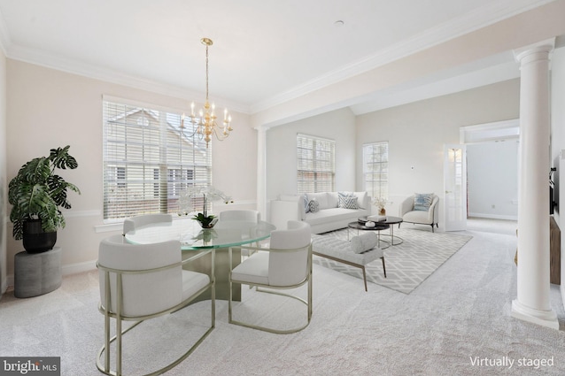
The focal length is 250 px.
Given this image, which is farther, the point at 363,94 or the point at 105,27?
the point at 363,94

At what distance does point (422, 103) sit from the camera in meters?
6.99

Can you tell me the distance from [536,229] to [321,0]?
9.12 ft

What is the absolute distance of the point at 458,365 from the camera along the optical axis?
1718 millimetres

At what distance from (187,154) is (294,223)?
2.94m

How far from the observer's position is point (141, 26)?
103 inches

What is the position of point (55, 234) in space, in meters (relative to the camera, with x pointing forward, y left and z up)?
(2.99, 2.70, -0.55)

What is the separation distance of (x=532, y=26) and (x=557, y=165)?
192cm

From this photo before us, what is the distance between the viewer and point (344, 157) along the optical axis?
804 centimetres

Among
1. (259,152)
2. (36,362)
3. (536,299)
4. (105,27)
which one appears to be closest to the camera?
(36,362)

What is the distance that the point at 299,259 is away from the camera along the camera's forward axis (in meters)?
2.14

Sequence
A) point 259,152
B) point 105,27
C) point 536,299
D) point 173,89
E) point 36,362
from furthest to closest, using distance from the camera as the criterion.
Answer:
point 259,152 → point 173,89 → point 105,27 → point 536,299 → point 36,362

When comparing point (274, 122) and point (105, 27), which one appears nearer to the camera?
point (105, 27)

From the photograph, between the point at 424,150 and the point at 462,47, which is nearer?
the point at 462,47

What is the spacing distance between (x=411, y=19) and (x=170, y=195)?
13.6ft

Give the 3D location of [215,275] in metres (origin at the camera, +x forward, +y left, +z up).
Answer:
(2.62, 0.70, -0.92)

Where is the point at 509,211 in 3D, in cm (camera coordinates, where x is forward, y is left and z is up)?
(784, -708, -75)

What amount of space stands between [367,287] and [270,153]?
12.5 feet

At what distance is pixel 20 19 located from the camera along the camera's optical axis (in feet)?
8.29

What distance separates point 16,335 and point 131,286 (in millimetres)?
1460

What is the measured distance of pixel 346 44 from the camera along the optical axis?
2985mm

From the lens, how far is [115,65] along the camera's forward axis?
11.5 ft

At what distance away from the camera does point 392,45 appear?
9.76 ft
